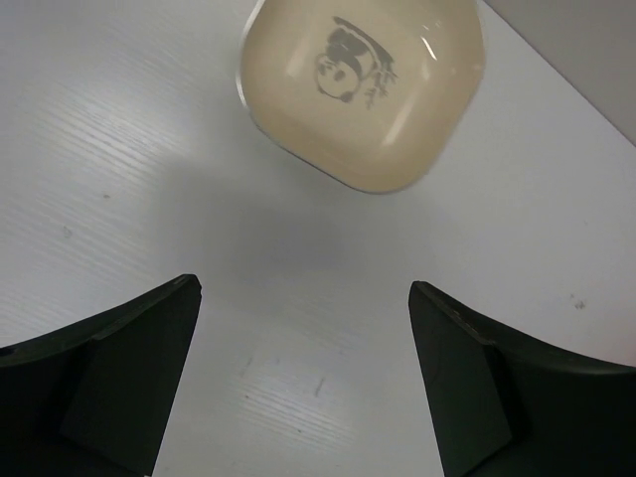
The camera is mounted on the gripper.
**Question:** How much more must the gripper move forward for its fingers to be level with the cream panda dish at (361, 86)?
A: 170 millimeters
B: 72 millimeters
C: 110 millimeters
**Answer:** A

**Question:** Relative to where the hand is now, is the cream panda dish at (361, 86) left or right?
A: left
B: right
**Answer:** B

